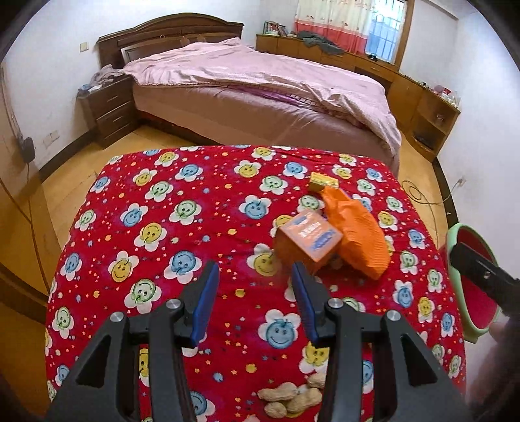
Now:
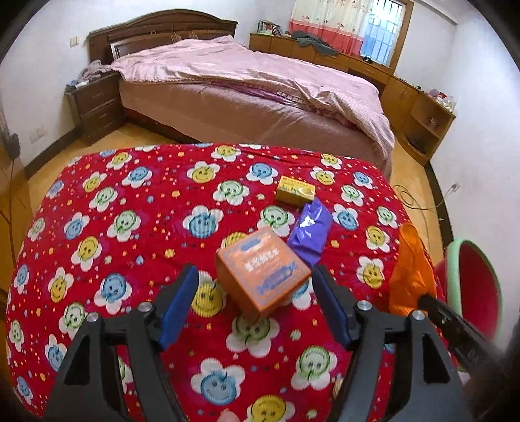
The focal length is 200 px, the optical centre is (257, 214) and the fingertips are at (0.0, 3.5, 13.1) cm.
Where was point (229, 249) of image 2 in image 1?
[286, 224]
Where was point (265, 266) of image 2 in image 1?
[313, 233]
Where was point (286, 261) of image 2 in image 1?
[326, 229]
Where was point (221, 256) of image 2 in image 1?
[282, 229]
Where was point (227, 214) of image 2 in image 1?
[273, 201]
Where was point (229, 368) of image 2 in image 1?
[288, 315]
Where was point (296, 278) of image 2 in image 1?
[335, 239]
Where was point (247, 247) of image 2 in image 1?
[298, 222]
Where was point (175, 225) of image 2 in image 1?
[232, 210]
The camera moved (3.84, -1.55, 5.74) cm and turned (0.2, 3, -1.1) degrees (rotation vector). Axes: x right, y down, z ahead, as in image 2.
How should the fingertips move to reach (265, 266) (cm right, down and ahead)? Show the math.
In image 1: (313, 233)
Lens distortion: too large to triangulate
Estimated depth ≈ 12.2 cm
Right of the camera = (x - centre x) * depth / focal length = (265 - 257) * 12.2 / 200 = 0.5 cm
Down from the camera = (y - centre y) * depth / focal length = (266 - 214) * 12.2 / 200 = 3.2 cm
From the fingertips = (right, down, depth) - fingertips = (0.5, 3.2, 12.2) - (0.0, 3.5, 13.1) = (0.5, -0.3, -0.9) cm
Is that point where the fingertips would close? yes
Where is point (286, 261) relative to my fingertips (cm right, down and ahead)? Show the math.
In image 1: (326, 229)
Lens distortion: small
Without the rotation = (326, 229) rotated by (-0.2, -3, 1.1) degrees = (314, 231)
Parallax in y = 231 - 261 = -30 px
Pixels from centre = 231 - 214 = 17 px
Depth = (focal length * move down - pixels from centre * move ahead) / parallax = (200 * (-1.55) - 17 * 5.74) / (-30) = (-310 - 97.58) / (-30) = -407.58 / (-30) = 13.6 cm
Right of the camera = (x - centre x) * depth / focal length = (286 - 257) * 13.6 / 200 = 2.0 cm
Down from the camera = (y - centre y) * depth / focal length = (261 - 214) * 13.6 / 200 = 3.2 cm
From the fingertips = (right, down, depth) - fingertips = (2.0, 3.2, 13.6) - (0.0, 3.5, 13.1) = (2.0, -0.3, 0.5) cm
Is that point where the fingertips would close? maybe
